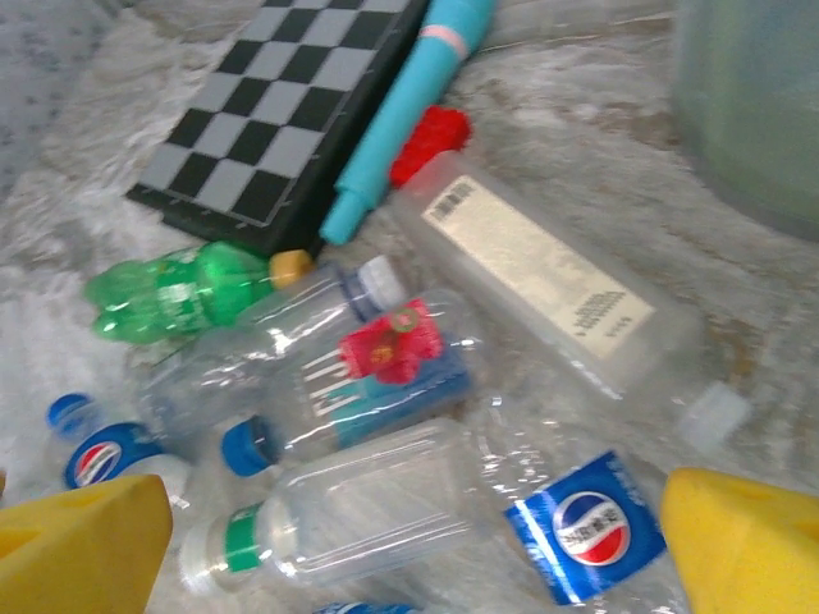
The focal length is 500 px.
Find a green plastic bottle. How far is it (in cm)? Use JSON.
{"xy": [192, 291], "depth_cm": 31.7}
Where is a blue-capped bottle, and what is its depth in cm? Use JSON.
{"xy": [362, 384], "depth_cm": 25.8}
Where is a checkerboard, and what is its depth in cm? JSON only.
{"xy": [248, 165], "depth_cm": 37.2}
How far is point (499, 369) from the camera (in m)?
0.287
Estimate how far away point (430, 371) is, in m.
0.253
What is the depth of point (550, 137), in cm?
33.8
